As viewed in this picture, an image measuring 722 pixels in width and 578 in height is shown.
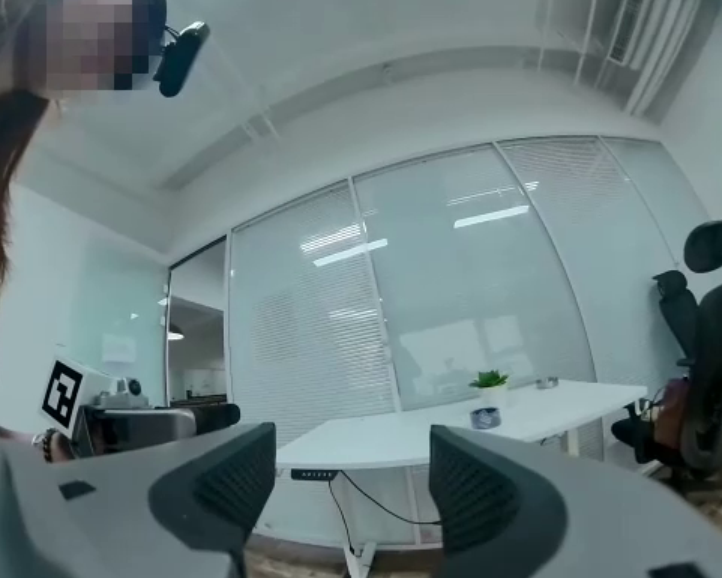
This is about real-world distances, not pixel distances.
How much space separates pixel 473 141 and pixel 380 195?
2.695 feet

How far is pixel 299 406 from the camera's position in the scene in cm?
116.9

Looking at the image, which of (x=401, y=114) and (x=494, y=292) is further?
(x=401, y=114)

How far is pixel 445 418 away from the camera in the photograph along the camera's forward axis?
759 mm

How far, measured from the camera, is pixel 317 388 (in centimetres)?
118.4

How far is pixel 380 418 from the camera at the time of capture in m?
0.975

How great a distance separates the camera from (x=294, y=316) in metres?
1.368

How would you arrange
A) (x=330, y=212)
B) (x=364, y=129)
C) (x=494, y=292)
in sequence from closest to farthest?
1. (x=494, y=292)
2. (x=330, y=212)
3. (x=364, y=129)

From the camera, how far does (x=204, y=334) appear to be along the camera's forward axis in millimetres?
1710

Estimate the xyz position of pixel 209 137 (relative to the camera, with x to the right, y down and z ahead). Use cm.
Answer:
(-146.9, -155.8, 180.2)

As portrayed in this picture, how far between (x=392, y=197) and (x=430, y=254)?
19.34 inches

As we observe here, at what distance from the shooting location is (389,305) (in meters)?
1.246

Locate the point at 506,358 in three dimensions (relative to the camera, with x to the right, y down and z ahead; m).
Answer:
(0.750, 0.335, 1.012)

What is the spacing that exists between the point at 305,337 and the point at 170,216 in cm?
236.0

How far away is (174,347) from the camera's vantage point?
1.702 meters

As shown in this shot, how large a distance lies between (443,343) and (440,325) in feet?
0.316

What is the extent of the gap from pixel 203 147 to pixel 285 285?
6.130 feet

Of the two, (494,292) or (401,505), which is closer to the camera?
(401,505)

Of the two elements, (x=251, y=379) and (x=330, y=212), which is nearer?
(x=251, y=379)

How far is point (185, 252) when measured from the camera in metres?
1.872

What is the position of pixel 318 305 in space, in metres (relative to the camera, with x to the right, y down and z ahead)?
(-0.255, 0.098, 1.350)

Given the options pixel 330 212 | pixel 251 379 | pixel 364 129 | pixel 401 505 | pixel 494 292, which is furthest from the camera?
pixel 364 129

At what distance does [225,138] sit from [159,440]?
2936 mm
